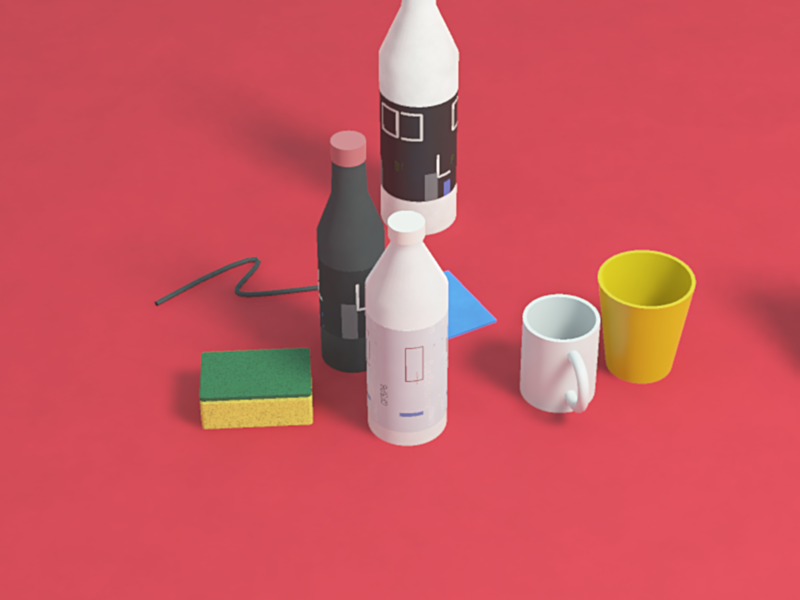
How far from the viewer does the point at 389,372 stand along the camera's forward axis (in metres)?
1.55

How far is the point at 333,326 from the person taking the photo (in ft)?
5.40

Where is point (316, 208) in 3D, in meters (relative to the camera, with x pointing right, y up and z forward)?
(-0.085, 0.093, 1.881)

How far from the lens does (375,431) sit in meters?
1.60

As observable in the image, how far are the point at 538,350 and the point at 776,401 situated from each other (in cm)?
22.4

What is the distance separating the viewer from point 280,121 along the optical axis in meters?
2.01

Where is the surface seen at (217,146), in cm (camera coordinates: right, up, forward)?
(-19.5, 16.4, 197.4)

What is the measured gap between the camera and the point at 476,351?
1.70 metres

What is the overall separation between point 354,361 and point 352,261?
4.42 inches

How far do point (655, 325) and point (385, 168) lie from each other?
351mm

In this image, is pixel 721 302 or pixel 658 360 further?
pixel 721 302

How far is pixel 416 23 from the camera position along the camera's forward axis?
5.634 ft

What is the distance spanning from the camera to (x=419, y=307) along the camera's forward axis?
1506 mm

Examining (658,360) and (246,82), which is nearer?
(658,360)

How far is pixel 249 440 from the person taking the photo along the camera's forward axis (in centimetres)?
160.2

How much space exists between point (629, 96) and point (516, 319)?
425 millimetres

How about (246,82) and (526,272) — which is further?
(246,82)
